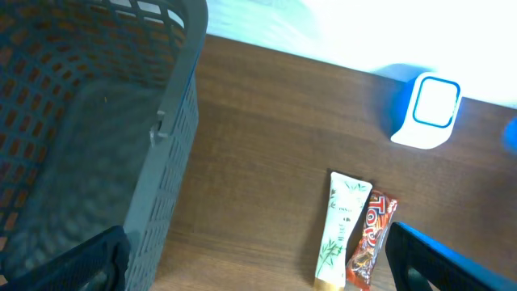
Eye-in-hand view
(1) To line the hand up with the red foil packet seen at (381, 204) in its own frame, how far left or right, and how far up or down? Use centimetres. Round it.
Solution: 22 to the right, 23 down
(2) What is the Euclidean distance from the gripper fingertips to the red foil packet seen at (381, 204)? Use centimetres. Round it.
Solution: 44
